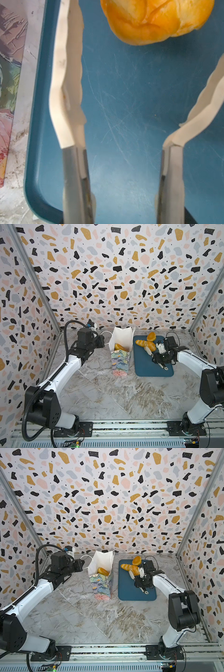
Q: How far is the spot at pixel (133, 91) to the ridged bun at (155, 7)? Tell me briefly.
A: My estimate is 0.071 m.
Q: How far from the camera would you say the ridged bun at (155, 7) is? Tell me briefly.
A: 0.116 m.
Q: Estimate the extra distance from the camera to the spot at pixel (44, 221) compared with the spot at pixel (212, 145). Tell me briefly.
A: The spot at pixel (44, 221) is 0.071 m farther back.
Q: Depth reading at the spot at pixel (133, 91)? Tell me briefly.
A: Close to 0.162 m.
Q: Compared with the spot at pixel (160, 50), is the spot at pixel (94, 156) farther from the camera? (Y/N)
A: Y
